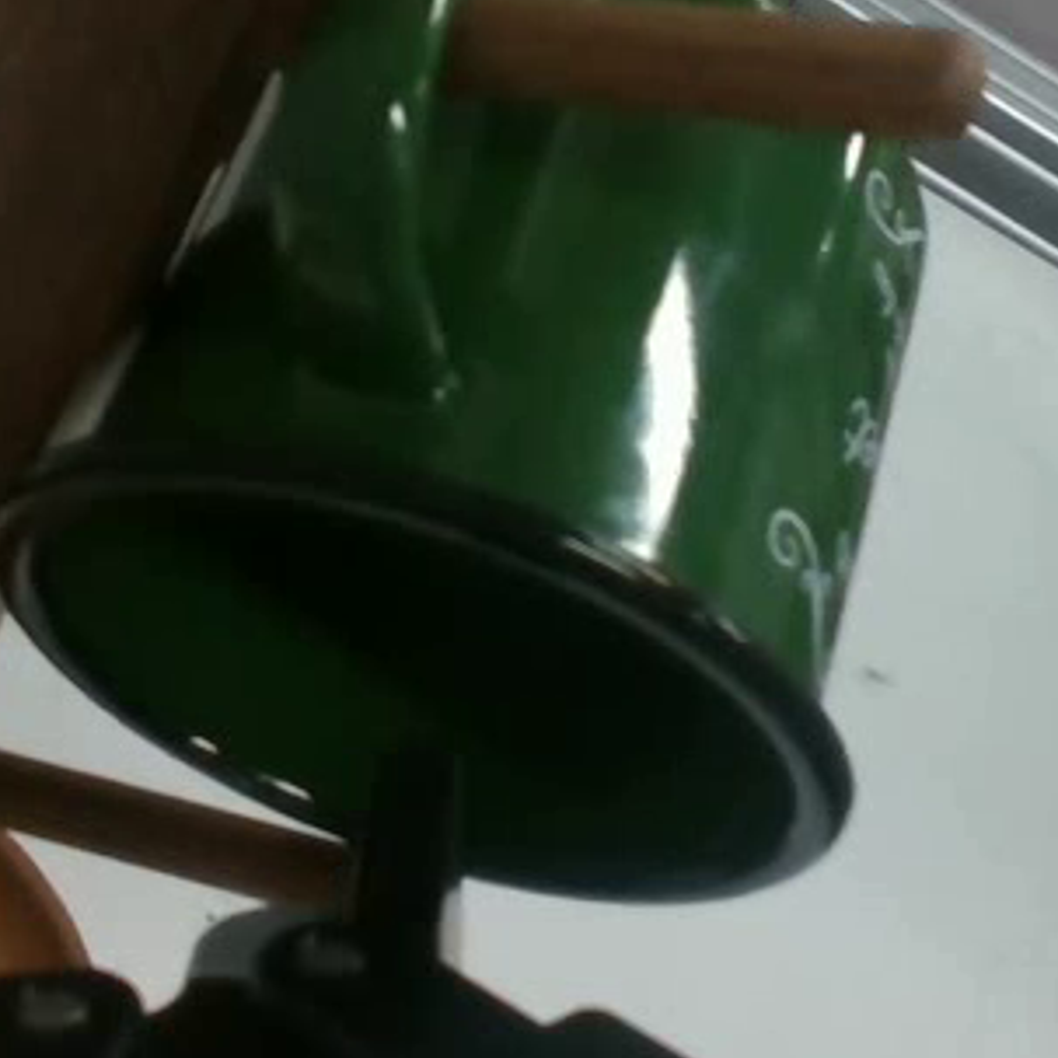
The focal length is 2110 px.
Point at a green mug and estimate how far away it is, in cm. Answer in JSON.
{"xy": [483, 445], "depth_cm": 19.2}
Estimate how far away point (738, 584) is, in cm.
19.9
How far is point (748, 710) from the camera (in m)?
0.203
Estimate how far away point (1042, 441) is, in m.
0.701
